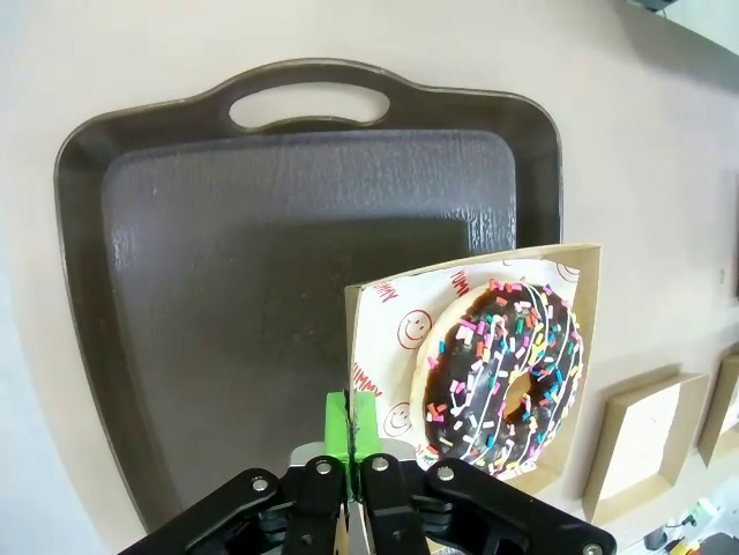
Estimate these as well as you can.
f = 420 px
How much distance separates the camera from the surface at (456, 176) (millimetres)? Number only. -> 239
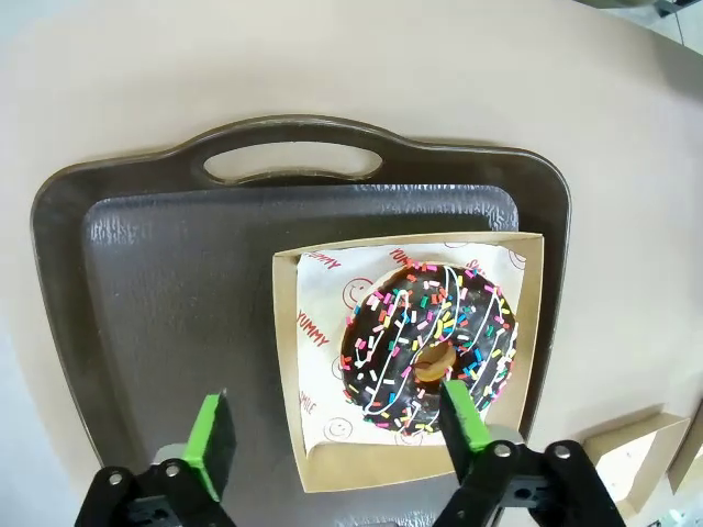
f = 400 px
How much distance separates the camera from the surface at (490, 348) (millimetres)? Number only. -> 185
